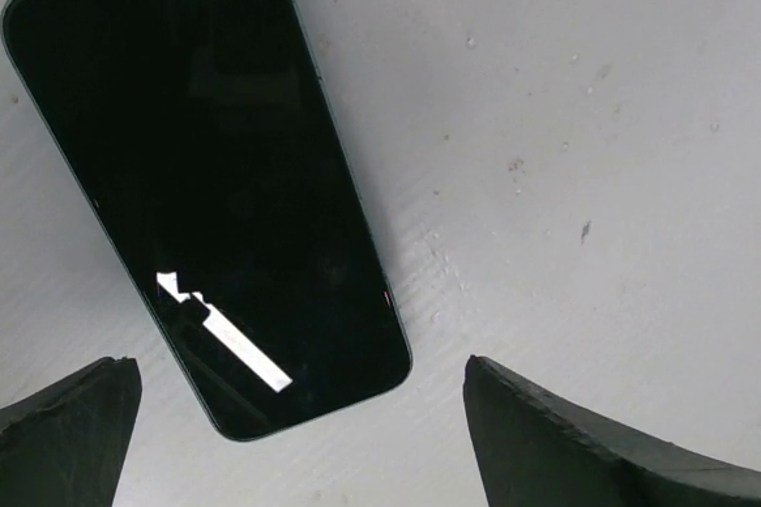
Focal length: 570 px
Tool tip moves 12 cm along its heading. Still short of the black phone located at (x=163, y=63) afterwards? Answer yes or no. no
Determine whether the gripper is lined up with the black phone located at (x=163, y=63) to a tolerance of 4 cm. Answer yes or no. no
